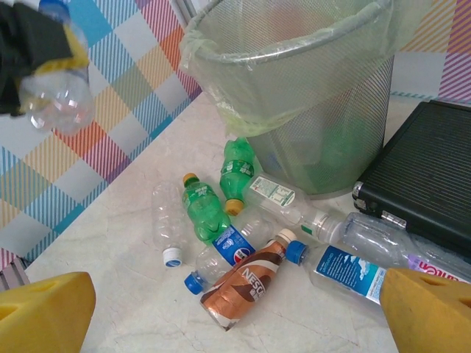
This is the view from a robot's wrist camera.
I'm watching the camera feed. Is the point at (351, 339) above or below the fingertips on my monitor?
below
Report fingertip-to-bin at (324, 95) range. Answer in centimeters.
26.8 cm
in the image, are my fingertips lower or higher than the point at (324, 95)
lower
